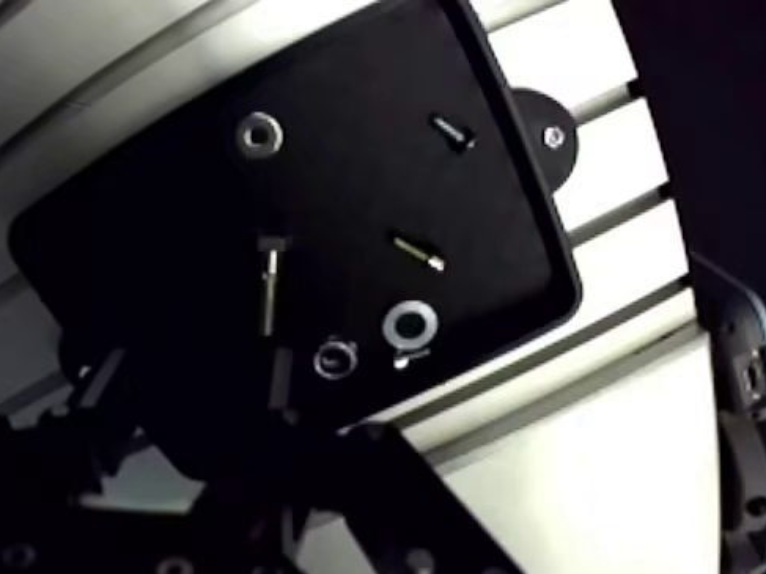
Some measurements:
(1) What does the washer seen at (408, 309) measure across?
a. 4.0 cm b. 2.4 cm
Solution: b.
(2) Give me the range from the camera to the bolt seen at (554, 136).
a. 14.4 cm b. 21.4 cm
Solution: b.
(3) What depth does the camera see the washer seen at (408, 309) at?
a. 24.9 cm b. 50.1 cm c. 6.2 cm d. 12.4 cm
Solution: a.
